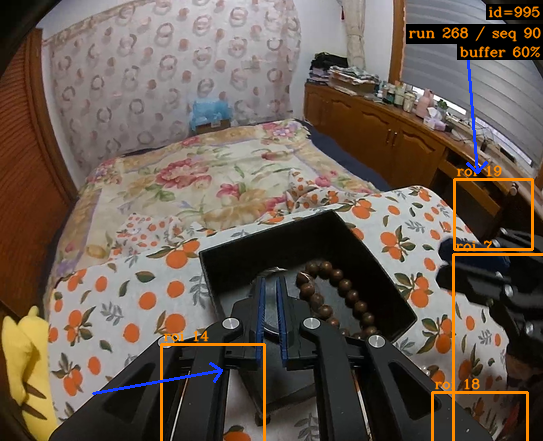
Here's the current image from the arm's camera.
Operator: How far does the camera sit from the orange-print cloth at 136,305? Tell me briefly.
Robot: Estimated at 17.8 centimetres.
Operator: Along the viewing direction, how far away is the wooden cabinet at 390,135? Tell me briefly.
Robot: Its depth is about 115.2 centimetres.
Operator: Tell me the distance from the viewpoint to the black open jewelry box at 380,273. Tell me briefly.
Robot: 15.0 centimetres from the camera.
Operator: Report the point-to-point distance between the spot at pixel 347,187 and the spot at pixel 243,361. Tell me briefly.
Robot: Roughly 82.7 centimetres.
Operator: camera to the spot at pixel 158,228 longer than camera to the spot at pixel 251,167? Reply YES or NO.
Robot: NO.
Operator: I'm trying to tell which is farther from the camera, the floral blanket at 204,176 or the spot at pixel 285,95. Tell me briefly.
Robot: The spot at pixel 285,95 is further.
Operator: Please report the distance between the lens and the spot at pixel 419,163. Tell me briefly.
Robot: Somewhere near 101.7 centimetres.
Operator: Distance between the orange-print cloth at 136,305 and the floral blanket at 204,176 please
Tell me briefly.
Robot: Straight line: 76.3 centimetres.
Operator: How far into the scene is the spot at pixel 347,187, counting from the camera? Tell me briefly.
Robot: 79.7 centimetres, roughly.
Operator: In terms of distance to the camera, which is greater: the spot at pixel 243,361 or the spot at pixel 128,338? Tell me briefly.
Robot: The spot at pixel 128,338, it's more distant.
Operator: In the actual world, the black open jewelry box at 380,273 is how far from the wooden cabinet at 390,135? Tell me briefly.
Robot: They're about 141.7 centimetres apart.
